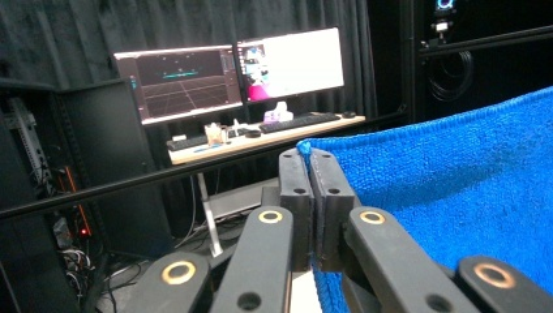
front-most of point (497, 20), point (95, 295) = point (497, 20)
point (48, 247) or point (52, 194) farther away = point (52, 194)
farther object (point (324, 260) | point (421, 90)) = point (421, 90)
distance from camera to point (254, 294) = 5 cm
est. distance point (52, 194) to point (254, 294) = 197 cm
